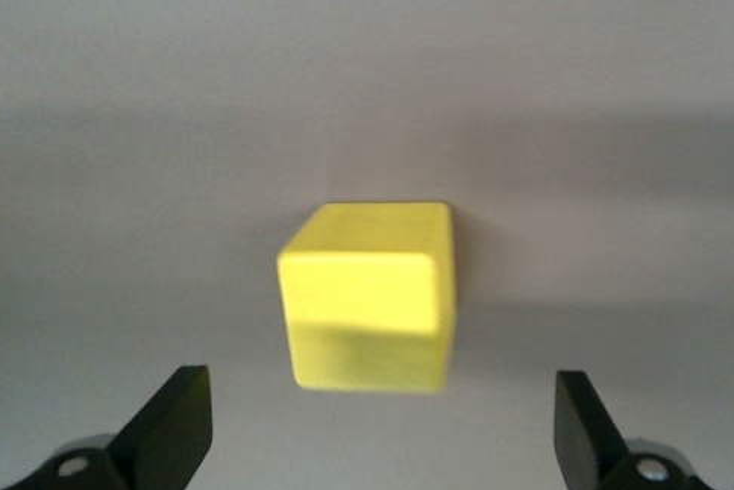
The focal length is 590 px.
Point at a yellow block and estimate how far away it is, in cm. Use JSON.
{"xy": [372, 298], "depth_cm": 17.1}
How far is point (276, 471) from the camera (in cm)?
26.2
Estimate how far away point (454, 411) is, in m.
0.24
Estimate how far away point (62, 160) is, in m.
0.23
